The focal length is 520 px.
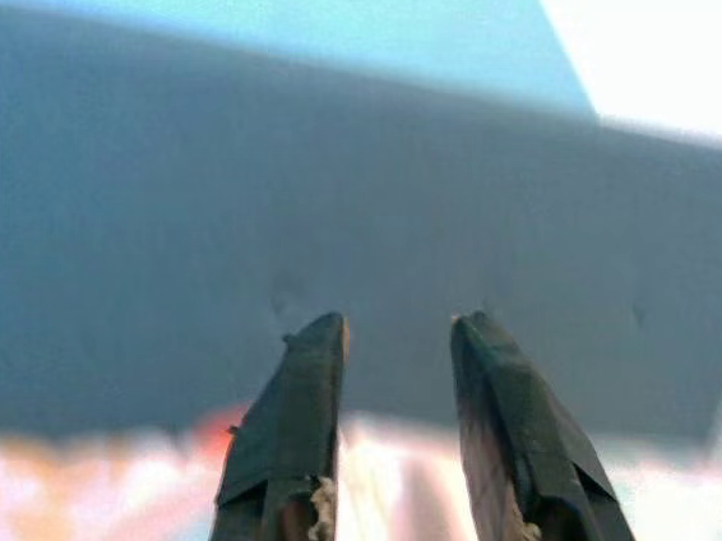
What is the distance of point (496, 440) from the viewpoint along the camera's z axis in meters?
0.074

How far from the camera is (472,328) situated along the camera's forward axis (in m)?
0.095

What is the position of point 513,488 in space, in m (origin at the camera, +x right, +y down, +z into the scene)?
(0.020, 0.029, 0.068)

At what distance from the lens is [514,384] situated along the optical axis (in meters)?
0.077

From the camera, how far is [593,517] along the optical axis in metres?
0.063

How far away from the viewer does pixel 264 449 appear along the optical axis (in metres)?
0.068

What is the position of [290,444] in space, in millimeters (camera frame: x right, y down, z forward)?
(-9, 23, 68)

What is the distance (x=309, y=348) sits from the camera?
8.5 centimetres

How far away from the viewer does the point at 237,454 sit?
0.227ft

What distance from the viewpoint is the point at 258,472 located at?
0.065 m

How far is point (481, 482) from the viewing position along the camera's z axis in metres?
0.080
